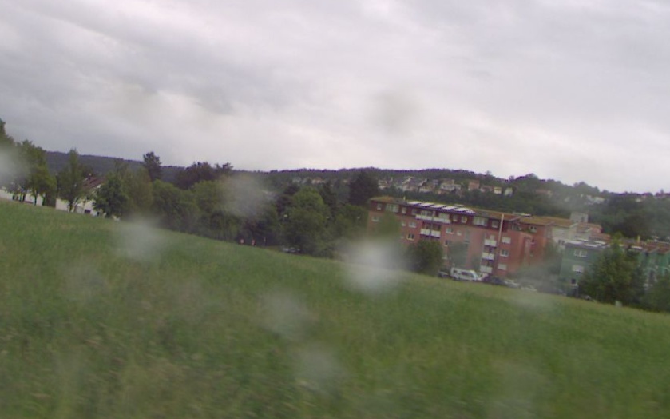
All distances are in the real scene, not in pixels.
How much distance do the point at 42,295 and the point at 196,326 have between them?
189 cm

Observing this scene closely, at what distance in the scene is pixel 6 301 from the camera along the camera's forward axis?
290 inches

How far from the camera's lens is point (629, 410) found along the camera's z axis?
277 inches

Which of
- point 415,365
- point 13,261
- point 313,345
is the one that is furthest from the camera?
point 13,261

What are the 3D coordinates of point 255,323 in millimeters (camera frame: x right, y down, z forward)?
(-851, 1155, 8300)

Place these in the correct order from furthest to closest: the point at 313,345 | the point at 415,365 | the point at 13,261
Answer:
the point at 13,261 > the point at 415,365 > the point at 313,345

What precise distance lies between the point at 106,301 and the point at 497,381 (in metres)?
3.67

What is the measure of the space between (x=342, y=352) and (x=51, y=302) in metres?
2.88

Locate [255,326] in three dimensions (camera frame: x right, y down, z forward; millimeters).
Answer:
(-850, 1180, 8271)

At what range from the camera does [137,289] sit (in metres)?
9.40

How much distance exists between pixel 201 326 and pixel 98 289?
2.82 m

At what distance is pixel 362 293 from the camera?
736 inches

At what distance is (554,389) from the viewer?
7.83 meters

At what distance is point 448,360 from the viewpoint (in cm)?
802

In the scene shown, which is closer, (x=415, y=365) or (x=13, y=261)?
(x=415, y=365)

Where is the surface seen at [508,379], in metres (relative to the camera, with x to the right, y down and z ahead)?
(1.37, 1.34, 6.95)

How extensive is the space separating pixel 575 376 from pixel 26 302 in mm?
5426

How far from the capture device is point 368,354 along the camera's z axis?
7.79 m

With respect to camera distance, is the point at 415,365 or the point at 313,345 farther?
the point at 415,365

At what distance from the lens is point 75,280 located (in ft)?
32.0

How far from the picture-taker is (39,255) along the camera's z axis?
11.2m

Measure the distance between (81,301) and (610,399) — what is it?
4.95 metres
